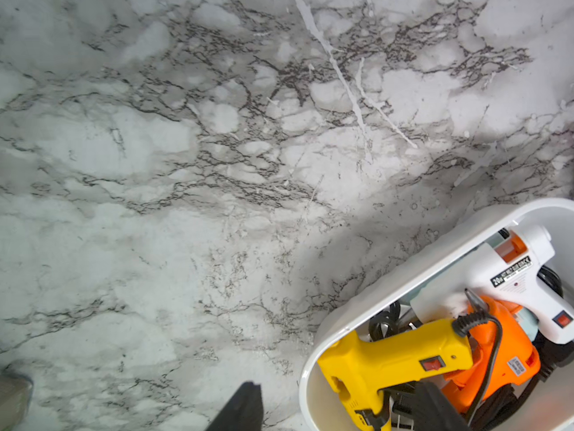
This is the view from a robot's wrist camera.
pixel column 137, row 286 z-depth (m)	0.27
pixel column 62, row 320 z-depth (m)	0.28
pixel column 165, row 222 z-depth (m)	0.26
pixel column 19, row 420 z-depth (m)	0.29
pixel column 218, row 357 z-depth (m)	0.28
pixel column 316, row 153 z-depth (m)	0.24
